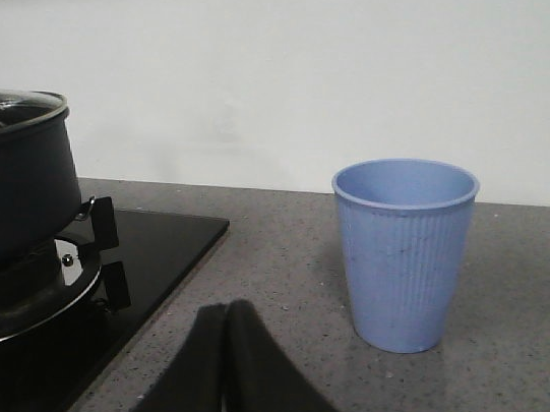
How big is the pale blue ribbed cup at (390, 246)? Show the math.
Physical size ≈ 12.3 cm
Opposite edges: (368, 341), (411, 158)
Size in the image = √((411 - 368)² + (341 - 158)²) = 188 px
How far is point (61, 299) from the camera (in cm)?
39.3
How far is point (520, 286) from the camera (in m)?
0.376
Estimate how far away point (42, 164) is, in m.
0.353
